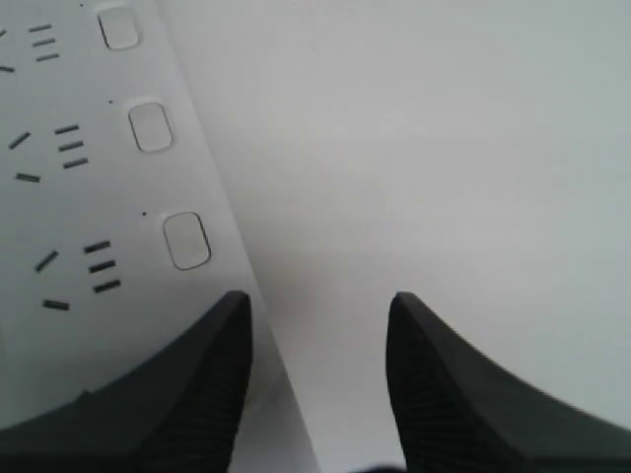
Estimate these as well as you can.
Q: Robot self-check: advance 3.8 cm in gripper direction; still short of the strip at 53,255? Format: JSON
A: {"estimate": false}
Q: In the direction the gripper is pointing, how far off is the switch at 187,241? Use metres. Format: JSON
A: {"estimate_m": 0.033}
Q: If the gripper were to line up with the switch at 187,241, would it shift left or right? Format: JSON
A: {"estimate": "left"}
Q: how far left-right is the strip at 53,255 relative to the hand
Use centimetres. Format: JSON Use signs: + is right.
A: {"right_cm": -7.5}
